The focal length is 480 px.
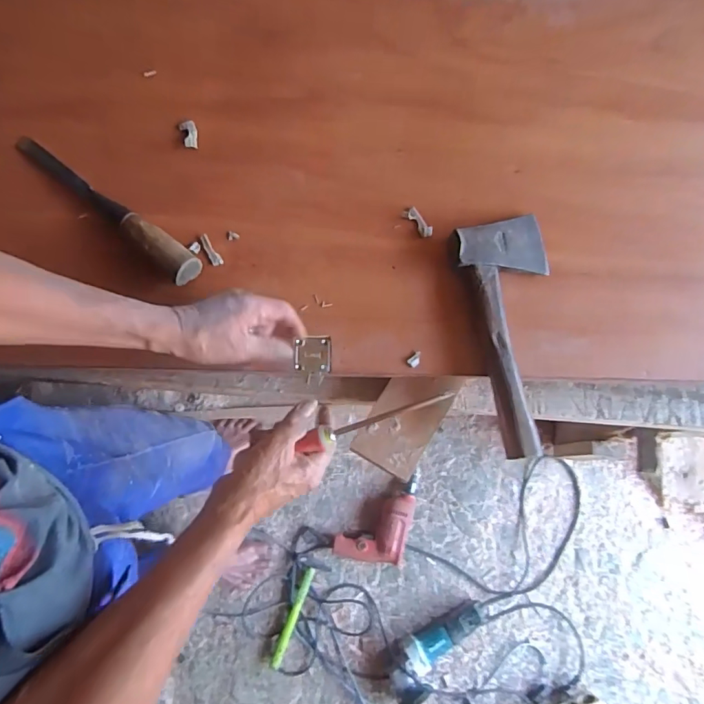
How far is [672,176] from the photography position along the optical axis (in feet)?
2.039

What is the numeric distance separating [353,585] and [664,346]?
90.3cm

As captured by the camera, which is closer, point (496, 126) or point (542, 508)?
point (496, 126)

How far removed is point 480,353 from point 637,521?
100.9 centimetres

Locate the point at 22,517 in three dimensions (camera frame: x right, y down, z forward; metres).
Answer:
(-0.231, 0.115, 0.344)

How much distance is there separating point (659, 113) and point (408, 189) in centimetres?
37.2

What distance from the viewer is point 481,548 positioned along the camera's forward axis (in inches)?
47.68

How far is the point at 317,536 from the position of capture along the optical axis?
1.194m

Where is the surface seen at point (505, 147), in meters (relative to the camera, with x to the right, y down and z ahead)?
(0.202, -0.270, 0.615)

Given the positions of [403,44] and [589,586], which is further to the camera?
[589,586]

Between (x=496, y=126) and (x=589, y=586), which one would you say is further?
(x=589, y=586)

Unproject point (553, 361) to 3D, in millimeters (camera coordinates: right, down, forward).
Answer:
(237, 10, 560)

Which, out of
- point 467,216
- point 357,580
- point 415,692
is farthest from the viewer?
point 357,580

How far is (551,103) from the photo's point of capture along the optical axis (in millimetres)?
628

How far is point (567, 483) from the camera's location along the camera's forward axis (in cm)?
126.5

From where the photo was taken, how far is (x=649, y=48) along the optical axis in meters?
0.663

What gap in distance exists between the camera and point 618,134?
627 millimetres

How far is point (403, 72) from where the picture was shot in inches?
24.71

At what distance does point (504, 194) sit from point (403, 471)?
1.208 ft

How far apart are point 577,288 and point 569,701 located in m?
1.035

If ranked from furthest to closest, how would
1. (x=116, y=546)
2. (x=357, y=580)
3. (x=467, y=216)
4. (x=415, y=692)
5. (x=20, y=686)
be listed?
1. (x=357, y=580)
2. (x=415, y=692)
3. (x=467, y=216)
4. (x=116, y=546)
5. (x=20, y=686)

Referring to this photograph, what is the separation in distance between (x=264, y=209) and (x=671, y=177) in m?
0.537

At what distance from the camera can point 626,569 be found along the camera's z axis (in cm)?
120.9
